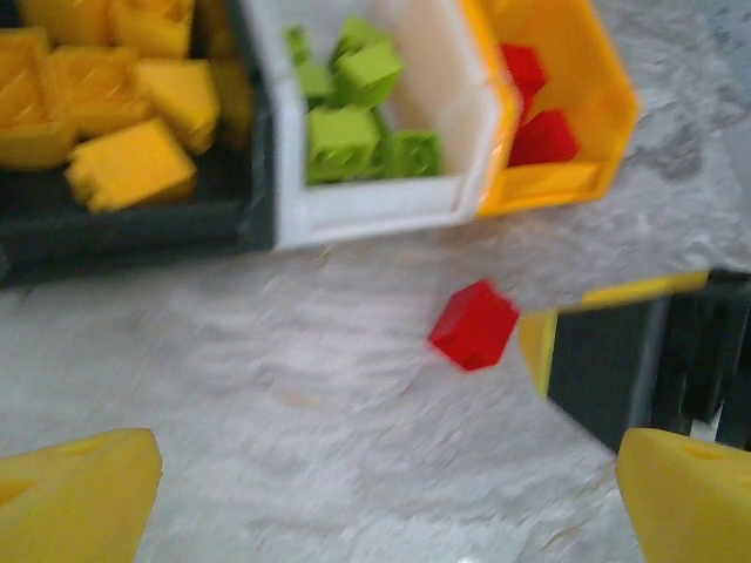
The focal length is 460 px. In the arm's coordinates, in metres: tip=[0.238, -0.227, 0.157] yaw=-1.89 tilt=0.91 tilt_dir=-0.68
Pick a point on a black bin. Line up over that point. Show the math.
Black bin: at (141, 217)
Where the gripper would land: (262, 461)
Offset right in the picture ≈ -0.065 m
Offset up in the picture ≈ 0.092 m
Picture right, in the arm's axes = (cos(yaw), sin(yaw)) = (cos(-1.89), sin(-1.89)) = (-0.314, -0.949)
Picture up, in the arm's axes = (-sin(yaw), cos(yaw)) = (0.949, -0.314)
Move = offset right * picture right + offset up * picture up = -0.065 * (-0.314, -0.949) + 0.092 * (0.949, -0.314) = (0.108, 0.033) m
Goal = tip + move = (0.238, -0.227) + (0.108, 0.033) = (0.346, -0.194) m
Distance to move = sqrt(0.108^2 + 0.033^2) = 0.113 m
Already lined up (within 0.02 m)? 0.113 >= 0.02, so no
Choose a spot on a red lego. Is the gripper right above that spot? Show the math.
Red lego: at (474, 325)
Where the gripper would land: (262, 461)
Offset right in the picture ≈ 0.102 m
Offset up in the picture ≈ 0.071 m
Picture right, in the arm's axes = (cos(yaw), sin(yaw)) = (cos(-1.89), sin(-1.89)) = (-0.314, -0.949)
Picture up, in the arm's axes = (-sin(yaw), cos(yaw)) = (0.949, -0.314)
Move = offset right * picture right + offset up * picture up = 0.102 * (-0.314, -0.949) + 0.071 * (0.949, -0.314) = (0.035, -0.119) m
Goal = tip + move = (0.238, -0.227) + (0.035, -0.119) = (0.273, -0.346) m
Distance to move = sqrt(0.035^2 + (-0.119)^2) = 0.124 m
Lined up (within 0.02 m)? 0.124 >= 0.02, so no
